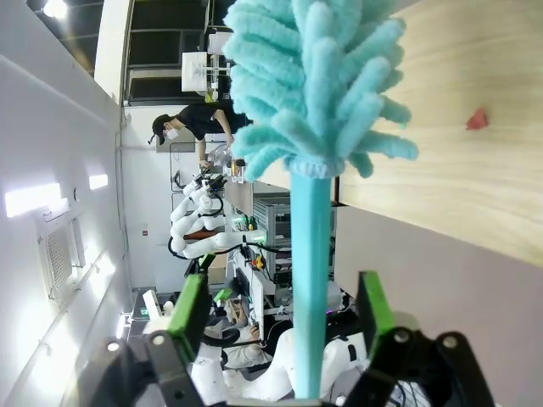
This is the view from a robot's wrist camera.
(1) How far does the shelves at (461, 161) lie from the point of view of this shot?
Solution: Somewhere near 0.19 m.
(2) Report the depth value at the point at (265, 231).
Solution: The depth is 2.36 m.
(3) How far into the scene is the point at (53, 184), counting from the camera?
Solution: 2.56 m or so.
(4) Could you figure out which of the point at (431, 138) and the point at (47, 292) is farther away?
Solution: I think the point at (47, 292).
